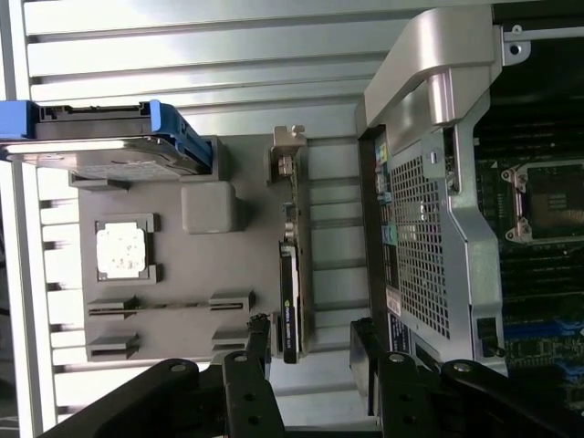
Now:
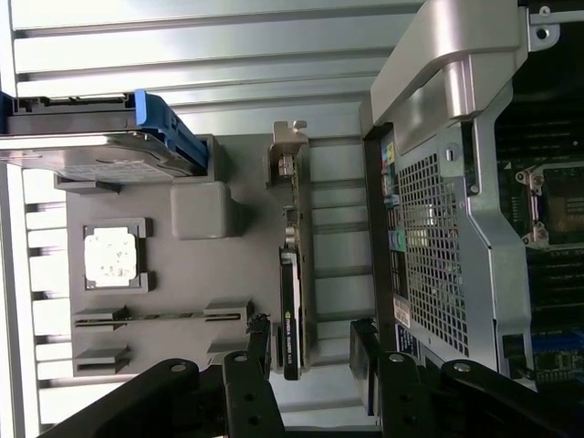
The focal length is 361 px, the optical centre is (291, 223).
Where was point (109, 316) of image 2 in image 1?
[121, 305]
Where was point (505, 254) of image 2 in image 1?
[480, 247]
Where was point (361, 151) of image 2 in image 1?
[357, 151]
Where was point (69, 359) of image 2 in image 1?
[83, 345]
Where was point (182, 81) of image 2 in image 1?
[187, 84]
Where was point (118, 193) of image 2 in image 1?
[127, 191]
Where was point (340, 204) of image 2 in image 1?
[337, 201]
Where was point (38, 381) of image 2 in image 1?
[54, 367]
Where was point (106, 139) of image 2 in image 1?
[123, 143]
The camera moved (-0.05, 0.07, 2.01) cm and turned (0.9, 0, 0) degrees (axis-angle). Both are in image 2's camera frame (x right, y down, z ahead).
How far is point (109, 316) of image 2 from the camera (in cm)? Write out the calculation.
Same point in image 1: (121, 305)
Lens distortion: small
Without the rotation = (121, 305) rotated by (-0.9, 0, 0) degrees = (120, 311)
Shift in x = 120 - 109 = 11 px
Pixels from centre = 120 - 291 = -171 px
Depth = (focal length × move right - pixels from centre × move ahead) / shift = (361 × (-0.05) - (-171) × 2.01) / 11 = (-18.05 - (-343.71)) / 11 = 325.66 / 11 = 29.6 cm
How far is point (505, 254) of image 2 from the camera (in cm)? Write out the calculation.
Same point in image 1: (480, 247)
Lens distortion: small
Without the rotation = (480, 247) rotated by (-0.9, 0, 0) degrees = (480, 253)
Shift in x = 480 - 505 = -25 px
Pixels from centre = 480 - 291 = 189 px
Depth = (focal length × move right - pixels from centre × move ahead) / shift = (361 × (-0.05) - 189 × 2.01) / (-25) = (-18.05 - 379.89) / (-25) = -397.94 / (-25) = 15.9 cm
